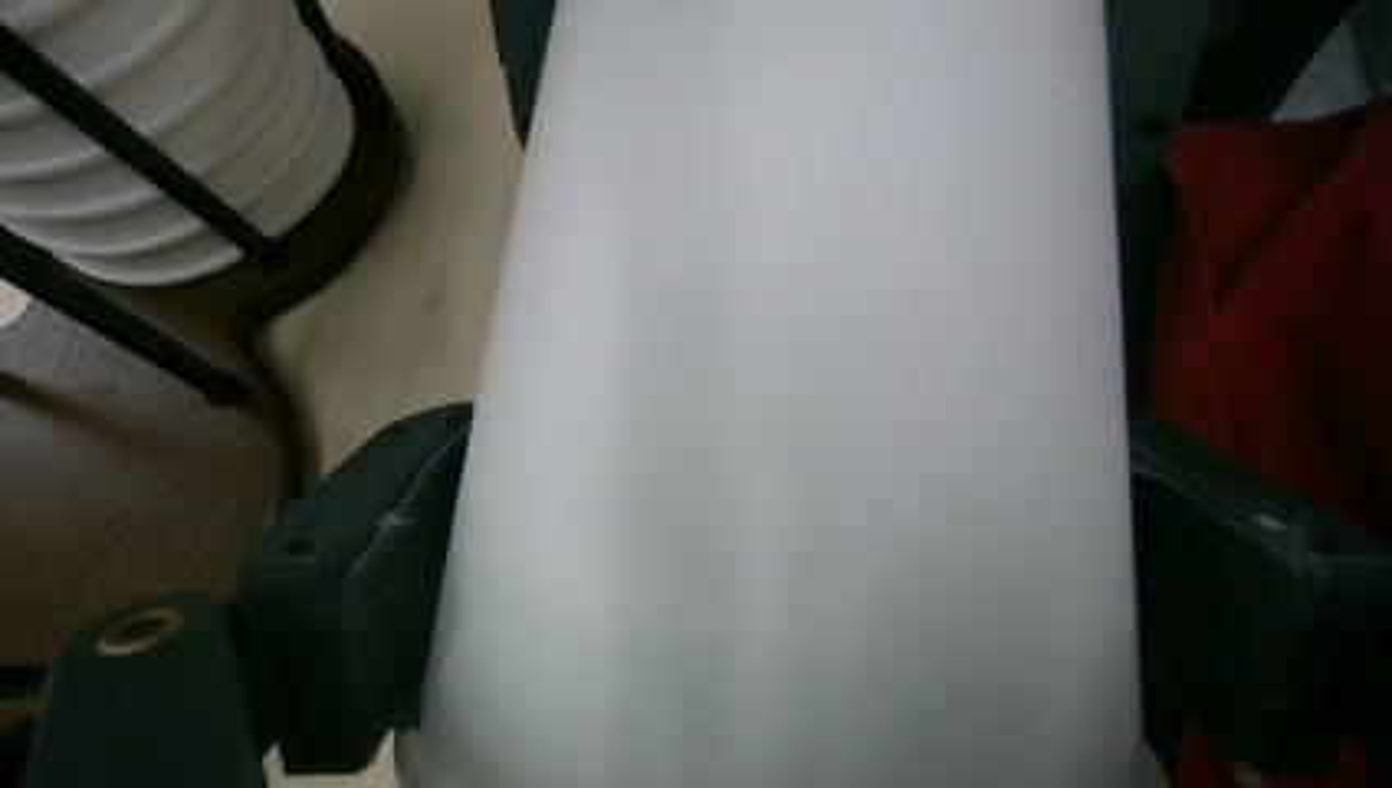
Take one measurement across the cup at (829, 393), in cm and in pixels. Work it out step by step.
Actual size ~ 5.9 cm
Endpoints: (480, 393), (1124, 393)
Apparent size = 1124 - 480 = 644 px
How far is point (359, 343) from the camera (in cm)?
18.7
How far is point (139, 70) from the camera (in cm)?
13.6
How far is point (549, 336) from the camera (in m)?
0.063
